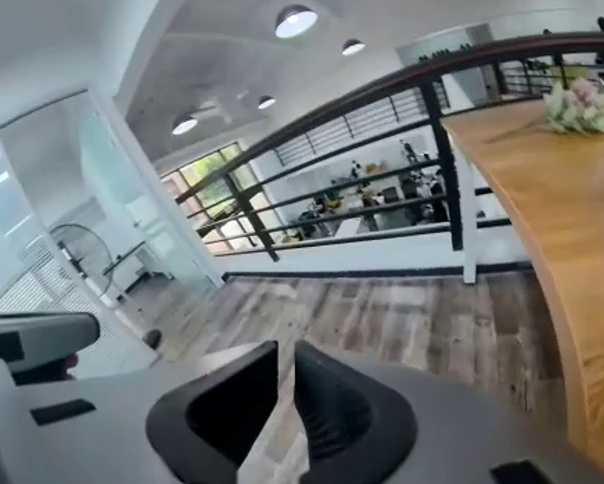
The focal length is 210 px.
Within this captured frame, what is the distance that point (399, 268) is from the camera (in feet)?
3.748

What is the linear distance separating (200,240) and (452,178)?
2021mm

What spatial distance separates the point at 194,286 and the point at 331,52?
257.77 inches

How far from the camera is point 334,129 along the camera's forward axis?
6.222 meters

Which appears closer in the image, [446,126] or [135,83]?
[446,126]

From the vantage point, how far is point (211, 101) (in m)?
3.912

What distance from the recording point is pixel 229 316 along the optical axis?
1569mm

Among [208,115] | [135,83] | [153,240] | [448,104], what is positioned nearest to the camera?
[135,83]

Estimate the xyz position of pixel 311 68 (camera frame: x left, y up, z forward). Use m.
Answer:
(-0.319, 4.983, 5.024)

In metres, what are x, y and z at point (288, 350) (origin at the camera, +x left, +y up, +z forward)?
(0.068, -0.601, 1.083)

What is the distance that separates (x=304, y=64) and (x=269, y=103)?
5.080ft

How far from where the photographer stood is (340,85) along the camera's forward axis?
5.224m

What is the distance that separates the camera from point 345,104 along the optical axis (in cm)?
84.1

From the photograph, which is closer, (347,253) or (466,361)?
(466,361)

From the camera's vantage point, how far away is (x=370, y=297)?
114.8cm

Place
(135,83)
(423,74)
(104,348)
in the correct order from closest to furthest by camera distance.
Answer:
(423,74) < (104,348) < (135,83)

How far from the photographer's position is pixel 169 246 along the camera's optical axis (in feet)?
6.618

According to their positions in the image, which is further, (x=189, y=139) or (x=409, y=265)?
(x=189, y=139)

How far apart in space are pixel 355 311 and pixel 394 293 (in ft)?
0.776

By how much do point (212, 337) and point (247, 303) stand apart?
384 mm

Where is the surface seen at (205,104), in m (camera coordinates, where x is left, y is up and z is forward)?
(2.061, 3.005, 3.808)

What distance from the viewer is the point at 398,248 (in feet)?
4.009

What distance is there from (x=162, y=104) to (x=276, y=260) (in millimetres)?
4581
